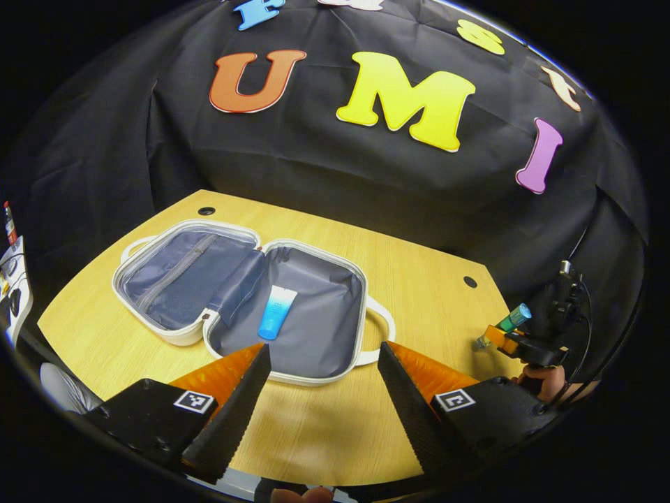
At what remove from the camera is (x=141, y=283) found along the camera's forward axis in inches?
9.83

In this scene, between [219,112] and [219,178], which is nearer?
[219,112]

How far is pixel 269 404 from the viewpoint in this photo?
219mm

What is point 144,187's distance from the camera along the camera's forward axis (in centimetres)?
55.7

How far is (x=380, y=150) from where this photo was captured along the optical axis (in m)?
0.53

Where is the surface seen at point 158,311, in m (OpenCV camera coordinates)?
(-0.246, 0.095, 0.225)

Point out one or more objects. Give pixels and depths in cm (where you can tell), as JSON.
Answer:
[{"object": "wooden table", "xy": [413, 279], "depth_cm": 54.8}, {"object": "bottle", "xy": [512, 321]}, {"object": "white suitcase", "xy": [190, 335], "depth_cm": 22.3}]

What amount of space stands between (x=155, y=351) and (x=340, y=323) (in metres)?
0.31

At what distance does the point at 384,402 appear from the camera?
25.5 centimetres

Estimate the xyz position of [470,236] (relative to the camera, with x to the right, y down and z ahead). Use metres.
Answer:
(0.461, -0.059, 0.655)

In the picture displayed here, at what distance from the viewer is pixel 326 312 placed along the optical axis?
375 millimetres

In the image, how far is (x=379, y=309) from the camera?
1.256ft

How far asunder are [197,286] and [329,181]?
1.556 feet

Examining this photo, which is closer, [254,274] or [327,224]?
[254,274]

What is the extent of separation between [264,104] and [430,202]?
0.59 m

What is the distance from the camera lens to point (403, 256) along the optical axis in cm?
62.7

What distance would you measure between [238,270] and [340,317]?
0.20 m

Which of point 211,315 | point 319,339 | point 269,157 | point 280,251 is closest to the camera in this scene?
point 211,315
